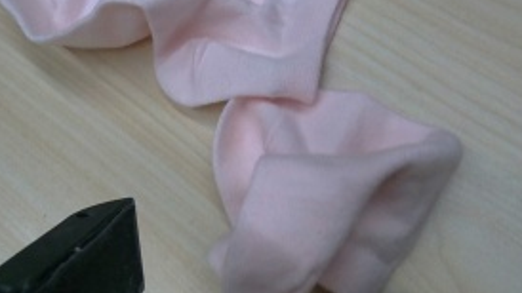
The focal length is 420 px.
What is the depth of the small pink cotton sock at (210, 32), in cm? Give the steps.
Real size ≈ 13.0 cm
Endpoints: (23, 32), (332, 32)
Size in the image = 332 - 23 = 309 px
Depth = focal length * real size / size in the image = 420 * 13.0 / 309 = 17.7 cm
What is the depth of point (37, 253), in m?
0.065
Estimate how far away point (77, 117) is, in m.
0.183
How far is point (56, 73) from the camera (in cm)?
19.1
